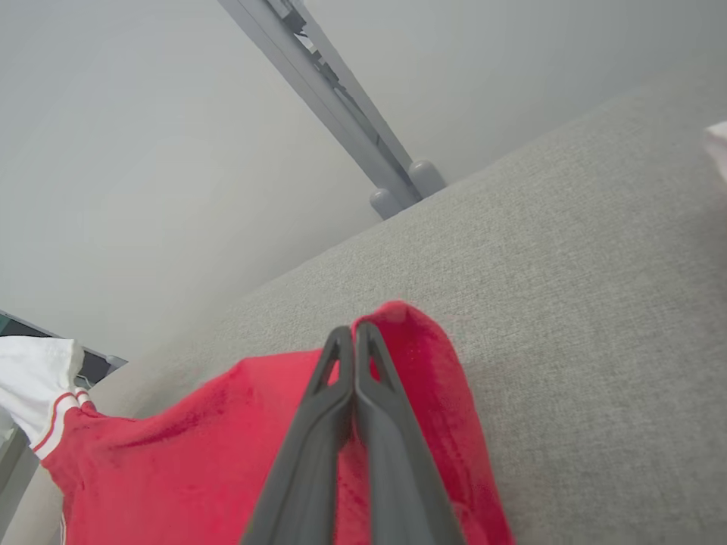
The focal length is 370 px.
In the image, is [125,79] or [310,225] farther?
[310,225]

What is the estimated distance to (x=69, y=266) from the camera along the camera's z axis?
2.602 ft

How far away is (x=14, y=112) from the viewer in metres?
0.546

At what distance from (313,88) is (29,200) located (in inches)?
23.04

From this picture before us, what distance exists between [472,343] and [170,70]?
1.750ft

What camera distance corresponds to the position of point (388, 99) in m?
0.522

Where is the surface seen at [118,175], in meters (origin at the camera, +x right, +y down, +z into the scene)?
(-0.413, -0.164, 0.619)

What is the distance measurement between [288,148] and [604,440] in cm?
54.5

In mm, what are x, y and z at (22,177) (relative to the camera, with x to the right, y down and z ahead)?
(-601, -169, 630)

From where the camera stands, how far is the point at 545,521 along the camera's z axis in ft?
0.403

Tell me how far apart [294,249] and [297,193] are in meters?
0.127

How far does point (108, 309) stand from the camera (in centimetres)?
90.0

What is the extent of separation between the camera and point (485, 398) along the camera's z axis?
0.163 metres

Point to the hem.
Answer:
(418, 356)

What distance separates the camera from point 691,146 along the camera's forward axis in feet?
0.613

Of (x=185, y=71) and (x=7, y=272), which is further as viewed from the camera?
(x=7, y=272)

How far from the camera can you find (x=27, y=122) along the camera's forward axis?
21.93 inches

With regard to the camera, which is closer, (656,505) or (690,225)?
(656,505)
